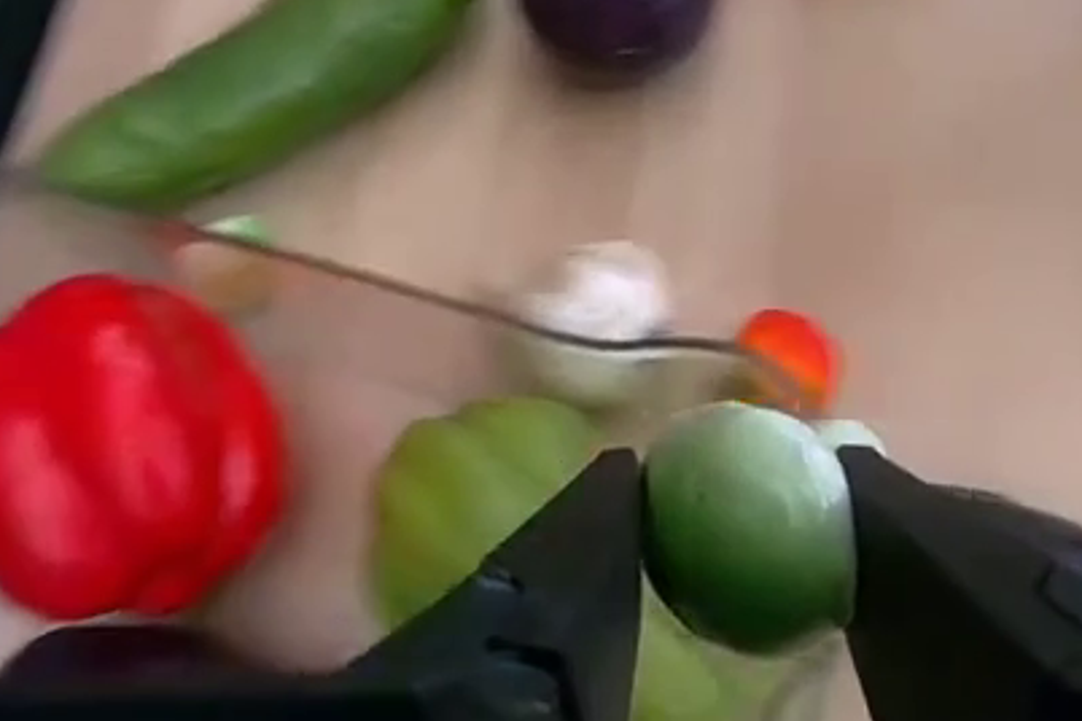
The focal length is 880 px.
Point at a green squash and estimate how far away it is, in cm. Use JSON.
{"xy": [472, 493], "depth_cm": 19.9}
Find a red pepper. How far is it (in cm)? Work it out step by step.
Location: (106, 442)
Edge pixels: (7, 318), (204, 594)
Size in the image = sqrt((204 - 7)**2 + (594 - 318)**2) = 339 px
Actual size ~ 8.4 cm
Depth = focal length * actual size / size in the image = 880 * 8.4 / 339 = 21.8 cm
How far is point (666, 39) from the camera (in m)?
0.27
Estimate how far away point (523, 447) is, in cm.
20.5
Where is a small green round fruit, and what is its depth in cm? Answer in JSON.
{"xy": [749, 520], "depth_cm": 9.0}
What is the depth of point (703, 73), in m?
0.30
